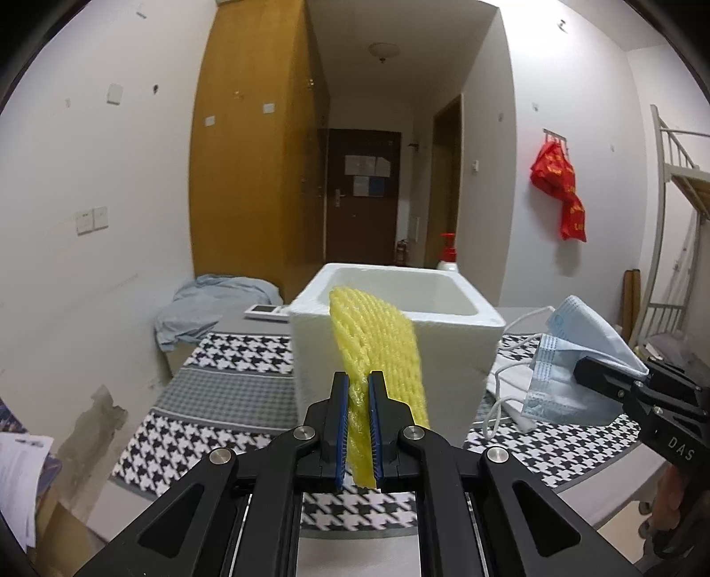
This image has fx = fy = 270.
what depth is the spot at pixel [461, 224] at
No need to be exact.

Maybe 203 cm.

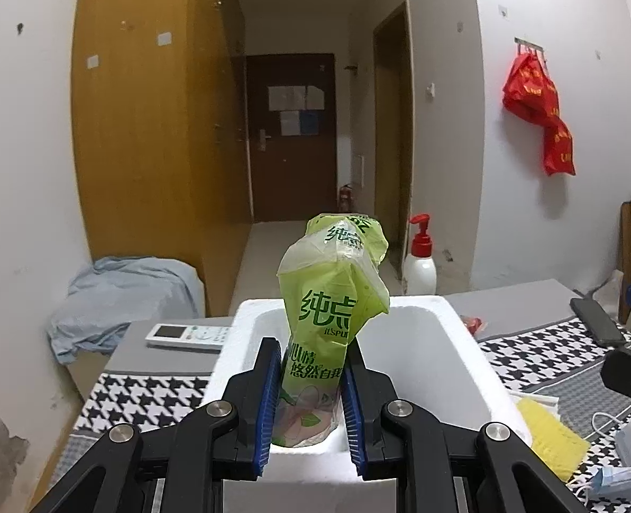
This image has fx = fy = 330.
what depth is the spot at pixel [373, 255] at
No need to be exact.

Maybe 11 cm.

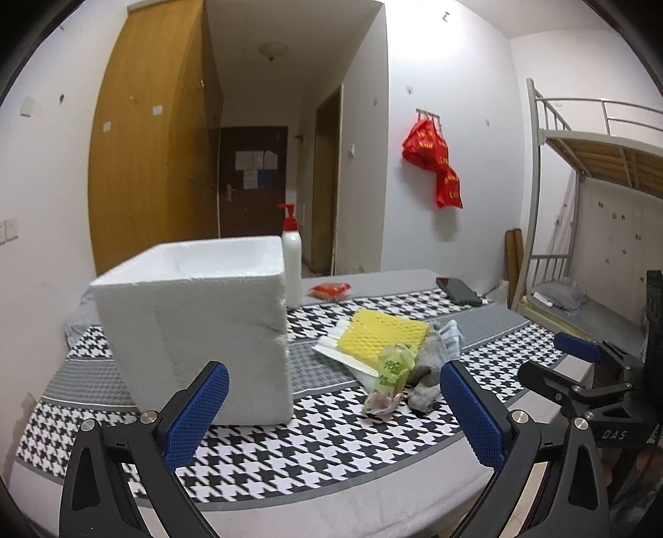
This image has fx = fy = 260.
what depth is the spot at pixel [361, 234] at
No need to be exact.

Maybe 182 cm.

